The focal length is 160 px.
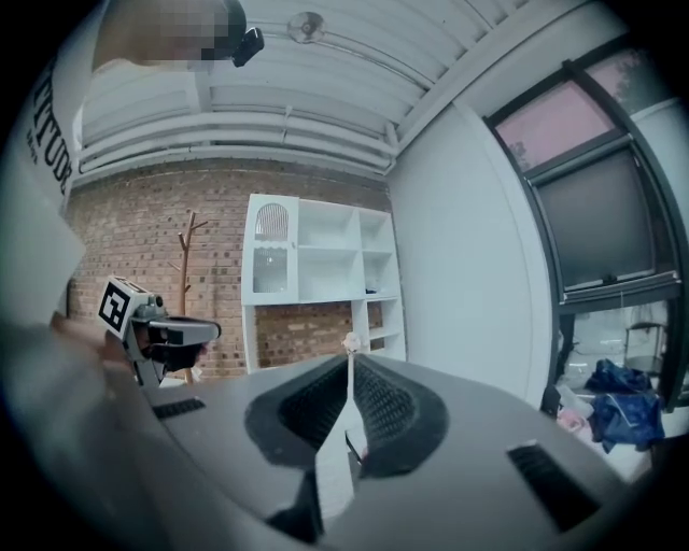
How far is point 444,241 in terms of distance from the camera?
110.1 cm

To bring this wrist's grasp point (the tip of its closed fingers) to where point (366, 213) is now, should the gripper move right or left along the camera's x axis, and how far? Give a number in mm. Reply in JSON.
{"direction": "right", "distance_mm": 137}

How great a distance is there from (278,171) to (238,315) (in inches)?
49.24

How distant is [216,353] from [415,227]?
185.5 centimetres

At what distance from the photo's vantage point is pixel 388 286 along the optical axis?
1.18 m

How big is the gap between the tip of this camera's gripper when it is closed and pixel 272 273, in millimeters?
870

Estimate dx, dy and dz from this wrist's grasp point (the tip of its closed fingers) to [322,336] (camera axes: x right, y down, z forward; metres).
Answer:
(-0.194, 0.414, 1.069)

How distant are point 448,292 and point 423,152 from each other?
4.092ft

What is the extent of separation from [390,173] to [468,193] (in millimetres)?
1045

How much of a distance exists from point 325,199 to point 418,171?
0.89 metres

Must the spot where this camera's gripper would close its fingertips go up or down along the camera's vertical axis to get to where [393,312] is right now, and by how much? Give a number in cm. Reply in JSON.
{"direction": "down", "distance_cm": 23.0}

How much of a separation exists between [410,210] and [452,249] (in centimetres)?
58.3

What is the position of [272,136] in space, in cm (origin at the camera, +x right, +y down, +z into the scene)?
(-59.8, -108.9, 97.7)

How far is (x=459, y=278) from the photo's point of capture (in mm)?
996

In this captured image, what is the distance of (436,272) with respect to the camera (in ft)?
3.85

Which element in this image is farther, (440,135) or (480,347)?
(440,135)

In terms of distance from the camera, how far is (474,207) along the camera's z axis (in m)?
0.87

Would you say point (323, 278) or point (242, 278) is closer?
point (242, 278)

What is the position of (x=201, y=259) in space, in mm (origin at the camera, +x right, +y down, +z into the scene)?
(-1059, -106, 932)

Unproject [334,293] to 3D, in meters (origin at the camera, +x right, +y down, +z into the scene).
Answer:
(-0.109, 0.138, 1.186)

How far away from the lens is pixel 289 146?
1146 mm

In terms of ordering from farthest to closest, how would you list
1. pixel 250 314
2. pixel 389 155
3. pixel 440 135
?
pixel 389 155
pixel 440 135
pixel 250 314

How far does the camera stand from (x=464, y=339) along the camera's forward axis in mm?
930

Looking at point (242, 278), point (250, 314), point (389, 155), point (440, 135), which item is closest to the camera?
point (242, 278)

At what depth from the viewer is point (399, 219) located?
5.118 feet

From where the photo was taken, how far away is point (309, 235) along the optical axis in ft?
3.90

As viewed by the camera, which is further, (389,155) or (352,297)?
(389,155)
